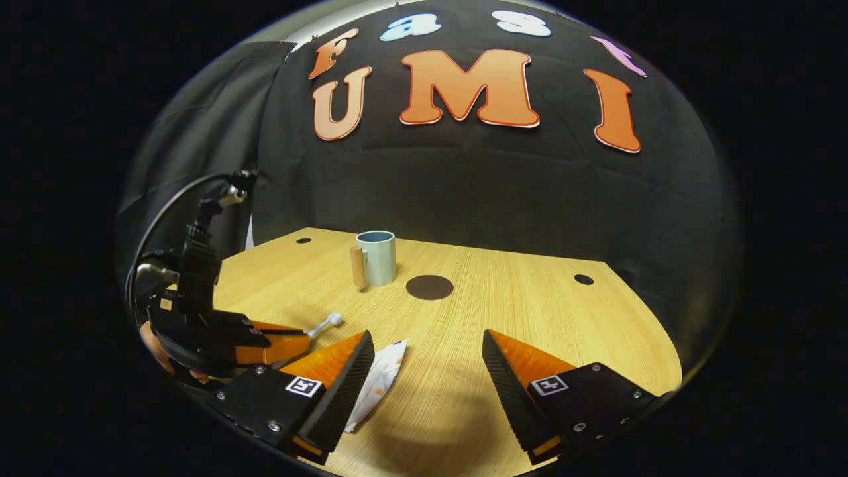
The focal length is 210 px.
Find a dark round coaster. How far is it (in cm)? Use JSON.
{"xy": [428, 287], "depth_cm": 40.7}
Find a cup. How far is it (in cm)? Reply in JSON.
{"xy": [372, 252], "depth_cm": 37.7}
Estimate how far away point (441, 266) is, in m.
0.493
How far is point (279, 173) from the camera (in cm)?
68.0
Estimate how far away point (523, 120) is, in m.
0.370
